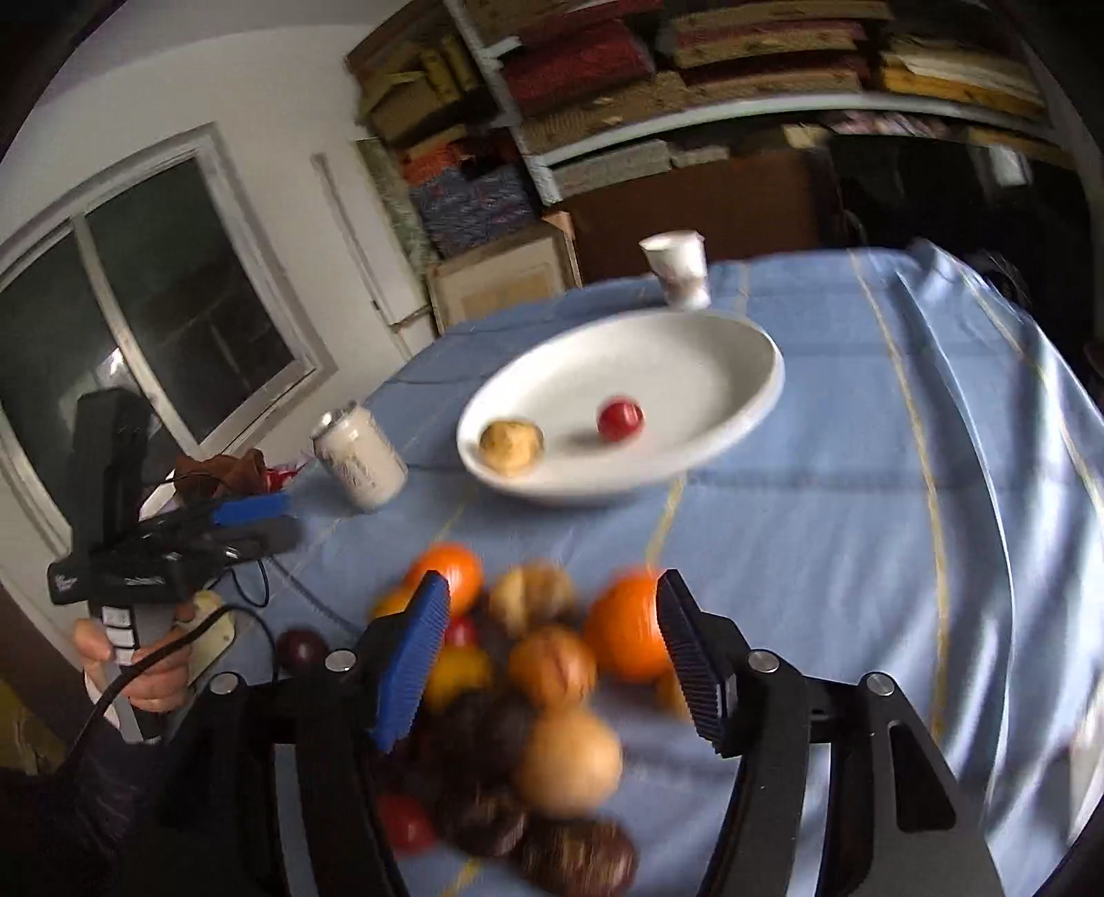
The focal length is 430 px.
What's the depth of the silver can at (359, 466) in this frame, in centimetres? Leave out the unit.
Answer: 34.3
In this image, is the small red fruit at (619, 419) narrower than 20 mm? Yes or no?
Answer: No
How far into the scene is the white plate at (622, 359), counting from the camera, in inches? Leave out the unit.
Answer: 15.7
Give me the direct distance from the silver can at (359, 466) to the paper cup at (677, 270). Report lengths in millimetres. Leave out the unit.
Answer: 397
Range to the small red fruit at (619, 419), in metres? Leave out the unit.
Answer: 0.279
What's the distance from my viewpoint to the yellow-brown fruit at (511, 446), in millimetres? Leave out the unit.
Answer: 284
